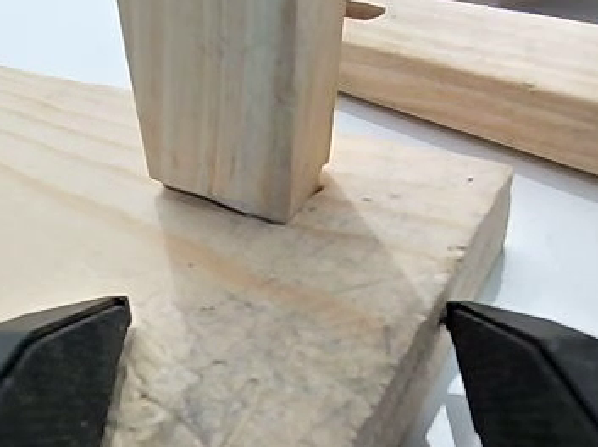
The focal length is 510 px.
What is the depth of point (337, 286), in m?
0.099
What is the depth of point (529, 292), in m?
0.124
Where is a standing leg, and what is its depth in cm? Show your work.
Position in the image: (227, 7)
Edge pixels: (122, 30), (341, 30)
Span in the image = 341 − 122 = 219 px
Real span ≈ 4.5 cm
Depth = focal length × real span / span in the image = 510 × 4.5 / 219 = 10.5 cm
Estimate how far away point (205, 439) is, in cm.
8.3
